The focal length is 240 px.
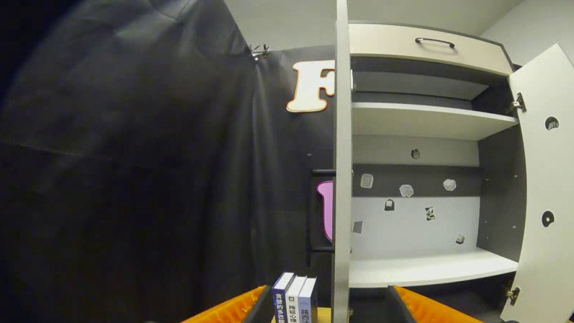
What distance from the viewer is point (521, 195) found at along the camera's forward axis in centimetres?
34.8

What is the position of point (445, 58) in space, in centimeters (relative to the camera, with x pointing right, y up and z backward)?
(36.8, 31.1, -42.0)

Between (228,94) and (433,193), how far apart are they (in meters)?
0.799

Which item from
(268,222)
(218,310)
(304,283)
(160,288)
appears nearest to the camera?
(218,310)

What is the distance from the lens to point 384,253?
637 millimetres

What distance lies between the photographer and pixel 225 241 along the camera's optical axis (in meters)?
0.734

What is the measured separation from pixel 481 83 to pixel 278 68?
0.845 metres

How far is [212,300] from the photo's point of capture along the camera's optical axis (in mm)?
599

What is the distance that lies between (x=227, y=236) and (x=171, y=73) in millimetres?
602

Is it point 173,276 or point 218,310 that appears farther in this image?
point 173,276

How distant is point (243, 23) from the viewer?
3.839 feet

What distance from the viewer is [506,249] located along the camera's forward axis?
37.1cm

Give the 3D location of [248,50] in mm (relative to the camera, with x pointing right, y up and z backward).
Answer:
(-194, 559, -913)

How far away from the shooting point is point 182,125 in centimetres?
54.6

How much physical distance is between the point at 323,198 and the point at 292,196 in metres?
0.130

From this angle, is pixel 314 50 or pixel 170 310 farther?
pixel 314 50

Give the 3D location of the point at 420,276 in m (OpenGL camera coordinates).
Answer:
(0.289, -0.288, -0.388)

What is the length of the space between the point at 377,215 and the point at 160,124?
0.673 meters

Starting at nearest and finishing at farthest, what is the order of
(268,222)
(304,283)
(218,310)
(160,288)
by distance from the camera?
(218,310) → (160,288) → (304,283) → (268,222)

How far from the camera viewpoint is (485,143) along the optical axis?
1.802 ft

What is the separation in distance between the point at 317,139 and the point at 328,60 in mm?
438

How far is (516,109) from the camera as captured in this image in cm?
35.0
